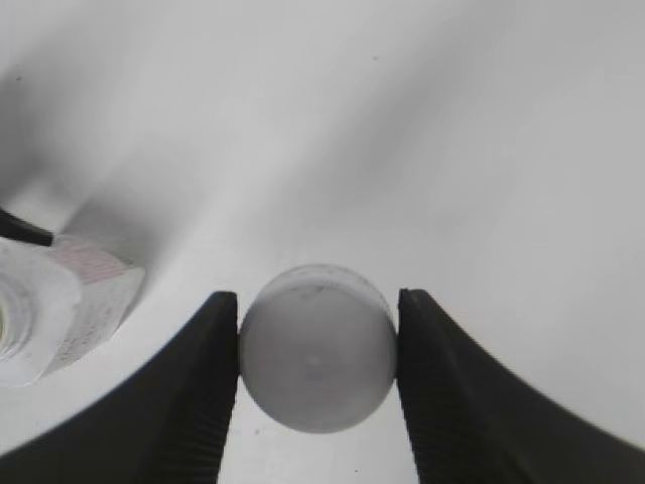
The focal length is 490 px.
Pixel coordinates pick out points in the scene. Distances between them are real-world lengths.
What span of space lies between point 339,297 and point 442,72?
0.25m

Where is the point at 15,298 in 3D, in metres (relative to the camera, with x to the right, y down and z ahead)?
(-0.128, 0.031, 0.207)

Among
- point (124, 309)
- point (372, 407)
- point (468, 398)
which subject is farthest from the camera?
point (124, 309)

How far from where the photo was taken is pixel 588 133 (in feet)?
1.07

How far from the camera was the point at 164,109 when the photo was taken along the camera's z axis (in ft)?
1.06

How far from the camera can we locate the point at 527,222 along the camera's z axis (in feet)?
1.07

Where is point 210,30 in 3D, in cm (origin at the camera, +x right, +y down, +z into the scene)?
(-7.4, -12.5, 32.2)

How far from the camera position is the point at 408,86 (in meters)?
0.32

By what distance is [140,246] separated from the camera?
1.058 ft

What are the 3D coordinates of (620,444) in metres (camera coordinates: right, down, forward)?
(0.037, 0.028, 0.063)

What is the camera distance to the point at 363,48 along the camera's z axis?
323 millimetres

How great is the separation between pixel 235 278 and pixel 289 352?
0.21m

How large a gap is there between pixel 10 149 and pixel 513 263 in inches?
13.17

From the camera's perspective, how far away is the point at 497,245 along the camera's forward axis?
1.072 feet

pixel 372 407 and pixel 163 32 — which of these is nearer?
pixel 372 407

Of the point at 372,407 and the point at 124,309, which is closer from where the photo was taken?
the point at 372,407

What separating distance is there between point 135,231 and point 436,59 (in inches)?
8.88

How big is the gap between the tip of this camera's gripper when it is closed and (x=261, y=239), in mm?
208

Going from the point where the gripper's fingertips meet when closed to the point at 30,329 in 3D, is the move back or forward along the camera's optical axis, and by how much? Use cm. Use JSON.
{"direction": "forward", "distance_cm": 9.1}

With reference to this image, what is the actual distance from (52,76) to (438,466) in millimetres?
333

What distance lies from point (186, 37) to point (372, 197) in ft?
0.52

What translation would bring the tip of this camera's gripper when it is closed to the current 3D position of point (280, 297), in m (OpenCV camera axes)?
(-0.010, -0.007, 0.000)

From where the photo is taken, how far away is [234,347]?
11.1 cm

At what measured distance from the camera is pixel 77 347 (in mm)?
250

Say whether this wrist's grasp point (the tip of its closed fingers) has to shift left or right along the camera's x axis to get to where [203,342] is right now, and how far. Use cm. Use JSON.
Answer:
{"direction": "left", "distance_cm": 2.1}

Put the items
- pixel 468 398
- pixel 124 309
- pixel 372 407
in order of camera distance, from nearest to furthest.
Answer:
pixel 468 398 < pixel 372 407 < pixel 124 309

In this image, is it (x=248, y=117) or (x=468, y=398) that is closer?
(x=468, y=398)
